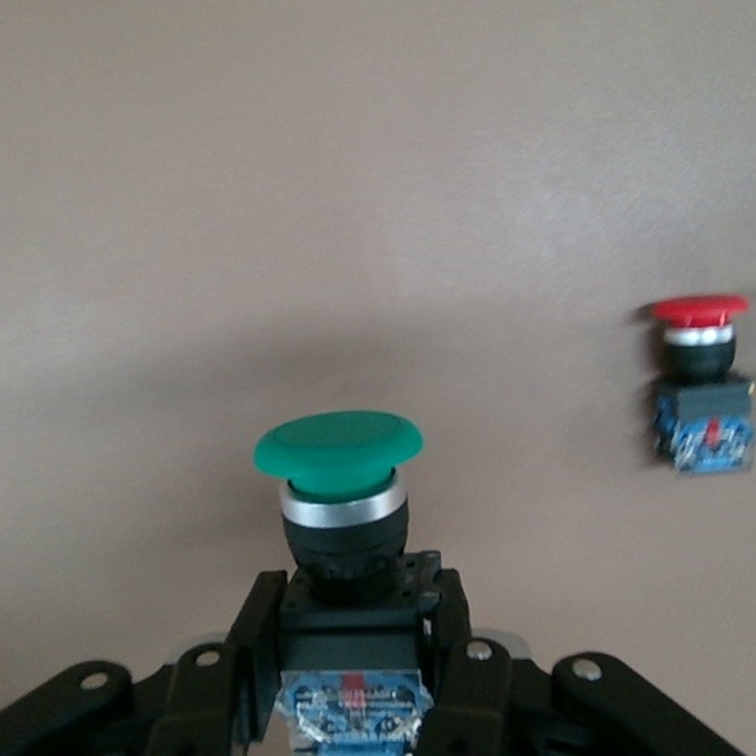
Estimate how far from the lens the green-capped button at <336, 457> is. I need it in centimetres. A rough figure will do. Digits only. 13
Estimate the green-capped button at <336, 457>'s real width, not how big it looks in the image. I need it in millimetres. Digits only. 35
